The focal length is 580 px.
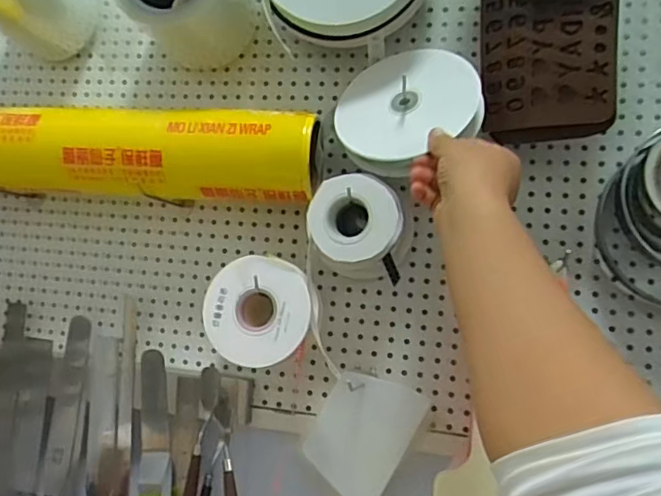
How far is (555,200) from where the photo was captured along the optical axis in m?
0.579

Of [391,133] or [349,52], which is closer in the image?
[391,133]

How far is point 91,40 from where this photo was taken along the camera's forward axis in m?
0.677

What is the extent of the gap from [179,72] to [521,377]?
0.522 meters

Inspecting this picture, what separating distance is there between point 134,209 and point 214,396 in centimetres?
23.2

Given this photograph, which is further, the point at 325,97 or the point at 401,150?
the point at 325,97

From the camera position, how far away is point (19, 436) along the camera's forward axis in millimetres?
633

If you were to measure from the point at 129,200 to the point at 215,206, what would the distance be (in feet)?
0.347

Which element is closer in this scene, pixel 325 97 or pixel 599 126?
pixel 599 126

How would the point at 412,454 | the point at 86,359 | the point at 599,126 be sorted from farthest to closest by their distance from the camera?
the point at 86,359, the point at 412,454, the point at 599,126

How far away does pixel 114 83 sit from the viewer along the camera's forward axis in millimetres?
671

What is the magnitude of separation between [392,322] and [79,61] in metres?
0.477

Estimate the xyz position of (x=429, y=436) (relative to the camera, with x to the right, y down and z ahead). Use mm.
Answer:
(96, 183, 565)

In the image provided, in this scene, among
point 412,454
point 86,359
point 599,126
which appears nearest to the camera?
point 599,126

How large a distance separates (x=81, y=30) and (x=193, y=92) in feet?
0.533

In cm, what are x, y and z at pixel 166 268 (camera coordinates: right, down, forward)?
(-18.4, 2.3, 64.1)

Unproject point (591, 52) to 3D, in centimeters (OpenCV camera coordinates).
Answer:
(22.6, -16.9, 50.8)

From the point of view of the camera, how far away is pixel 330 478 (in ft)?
1.868

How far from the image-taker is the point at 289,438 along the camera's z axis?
1.959 feet

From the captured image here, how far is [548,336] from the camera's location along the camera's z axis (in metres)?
0.309

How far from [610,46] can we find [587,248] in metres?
0.185

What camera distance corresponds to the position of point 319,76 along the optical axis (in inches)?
24.83

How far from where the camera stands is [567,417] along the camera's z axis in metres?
0.297
